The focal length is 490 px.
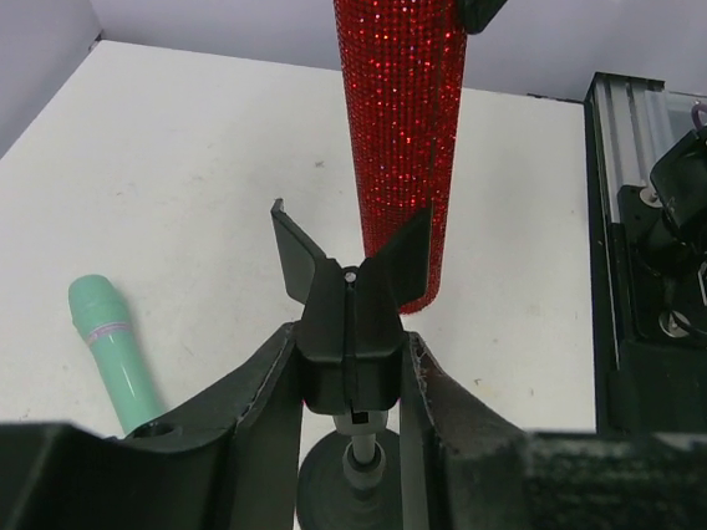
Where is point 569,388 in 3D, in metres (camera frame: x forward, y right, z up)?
(0.435, 0.197, -0.113)

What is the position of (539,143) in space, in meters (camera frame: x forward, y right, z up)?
(0.608, 0.233, 0.151)

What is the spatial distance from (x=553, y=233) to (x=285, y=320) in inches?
11.96

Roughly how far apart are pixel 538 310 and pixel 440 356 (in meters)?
0.114

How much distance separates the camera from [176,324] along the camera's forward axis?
47.8cm

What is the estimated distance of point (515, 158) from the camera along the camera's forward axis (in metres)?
0.595

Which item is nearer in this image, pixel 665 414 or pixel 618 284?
pixel 665 414

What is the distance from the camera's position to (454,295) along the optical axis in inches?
19.31

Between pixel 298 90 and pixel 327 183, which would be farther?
pixel 298 90

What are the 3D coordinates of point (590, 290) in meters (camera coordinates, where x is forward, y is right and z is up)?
(0.492, 0.243, -0.026)

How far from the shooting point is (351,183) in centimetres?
57.5

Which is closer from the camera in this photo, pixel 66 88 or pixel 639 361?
pixel 639 361

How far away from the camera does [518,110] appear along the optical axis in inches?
25.34

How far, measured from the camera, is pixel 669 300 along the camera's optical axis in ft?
1.535

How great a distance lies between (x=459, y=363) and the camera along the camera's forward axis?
450mm

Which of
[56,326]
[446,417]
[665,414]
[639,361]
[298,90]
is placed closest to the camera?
[446,417]

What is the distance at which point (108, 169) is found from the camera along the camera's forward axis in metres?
0.593

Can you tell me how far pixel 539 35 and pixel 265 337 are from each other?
20.88 inches

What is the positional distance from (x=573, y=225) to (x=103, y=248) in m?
0.512

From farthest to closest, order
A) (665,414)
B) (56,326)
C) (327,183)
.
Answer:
(327,183) → (56,326) → (665,414)

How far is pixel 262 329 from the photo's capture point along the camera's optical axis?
47.4 centimetres

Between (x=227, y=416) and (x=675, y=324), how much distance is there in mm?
497

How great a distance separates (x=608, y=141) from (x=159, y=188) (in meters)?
0.551
